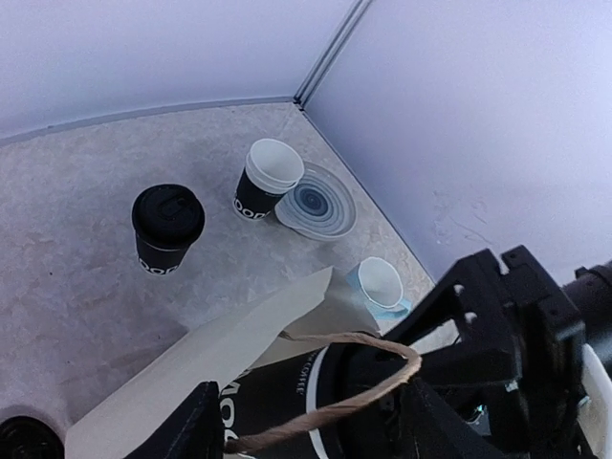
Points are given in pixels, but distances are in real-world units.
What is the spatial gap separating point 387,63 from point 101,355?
0.796m

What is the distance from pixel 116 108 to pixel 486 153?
0.758 metres

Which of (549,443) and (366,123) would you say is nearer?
(549,443)

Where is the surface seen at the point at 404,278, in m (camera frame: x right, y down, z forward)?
(0.204, 0.101, 0.679)

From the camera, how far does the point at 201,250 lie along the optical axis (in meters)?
0.495

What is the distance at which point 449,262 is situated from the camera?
2.506ft

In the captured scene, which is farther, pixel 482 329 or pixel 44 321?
pixel 44 321

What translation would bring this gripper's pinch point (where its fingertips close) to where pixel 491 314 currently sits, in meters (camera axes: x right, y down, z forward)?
(0.068, -0.019, 0.018)

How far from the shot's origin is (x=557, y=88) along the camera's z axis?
479 millimetres

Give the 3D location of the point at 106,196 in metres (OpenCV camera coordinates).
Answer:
(-0.310, -0.052, 0.459)

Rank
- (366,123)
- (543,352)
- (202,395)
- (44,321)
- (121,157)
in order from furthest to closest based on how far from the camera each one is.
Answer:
1. (366,123)
2. (121,157)
3. (44,321)
4. (543,352)
5. (202,395)

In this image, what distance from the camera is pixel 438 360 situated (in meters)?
0.118

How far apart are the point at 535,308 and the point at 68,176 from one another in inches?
22.97

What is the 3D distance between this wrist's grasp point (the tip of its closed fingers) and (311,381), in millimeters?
63

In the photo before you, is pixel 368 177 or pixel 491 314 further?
pixel 368 177

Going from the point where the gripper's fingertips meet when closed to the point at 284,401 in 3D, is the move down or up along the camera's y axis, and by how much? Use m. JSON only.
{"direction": "down", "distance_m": 0.037}

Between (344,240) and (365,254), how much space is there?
52 millimetres

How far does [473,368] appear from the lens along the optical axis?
10.9cm

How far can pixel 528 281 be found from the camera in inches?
4.64

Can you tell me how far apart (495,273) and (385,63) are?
2.396 feet

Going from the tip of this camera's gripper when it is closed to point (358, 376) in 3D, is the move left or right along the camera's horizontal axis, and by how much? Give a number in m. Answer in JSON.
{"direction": "right", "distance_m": 0.022}

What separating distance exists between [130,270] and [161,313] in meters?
0.075

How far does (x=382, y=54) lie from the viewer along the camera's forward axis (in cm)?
71.5

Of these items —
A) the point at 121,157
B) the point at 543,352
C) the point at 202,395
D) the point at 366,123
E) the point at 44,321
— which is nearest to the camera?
the point at 202,395

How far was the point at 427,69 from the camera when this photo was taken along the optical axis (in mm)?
655

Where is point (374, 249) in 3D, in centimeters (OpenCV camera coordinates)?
(13.8, 3.8, 68.2)

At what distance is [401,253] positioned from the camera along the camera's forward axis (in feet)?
2.356
